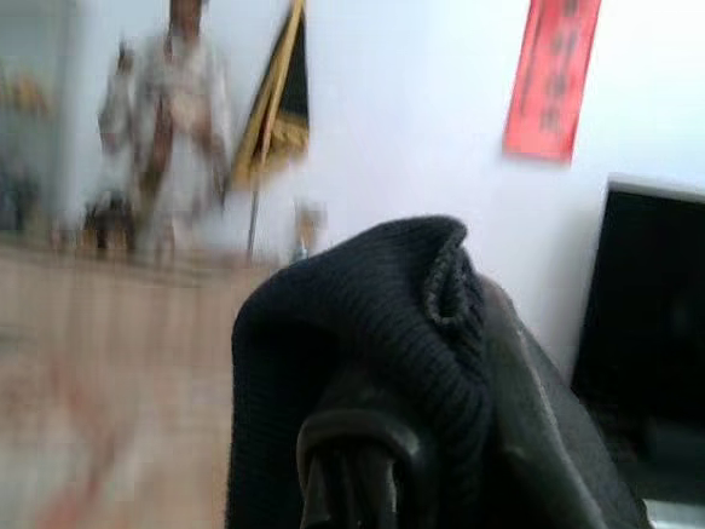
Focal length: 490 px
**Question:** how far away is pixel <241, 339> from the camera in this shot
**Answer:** about 3.2 in

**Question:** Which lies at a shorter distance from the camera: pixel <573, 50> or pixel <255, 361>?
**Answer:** pixel <255, 361>

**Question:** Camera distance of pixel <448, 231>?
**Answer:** about 2.8 in

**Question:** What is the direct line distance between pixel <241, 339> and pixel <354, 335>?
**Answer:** about 1.0 in

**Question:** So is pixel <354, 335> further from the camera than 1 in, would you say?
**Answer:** yes

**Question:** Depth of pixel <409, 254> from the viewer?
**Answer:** about 2.8 in

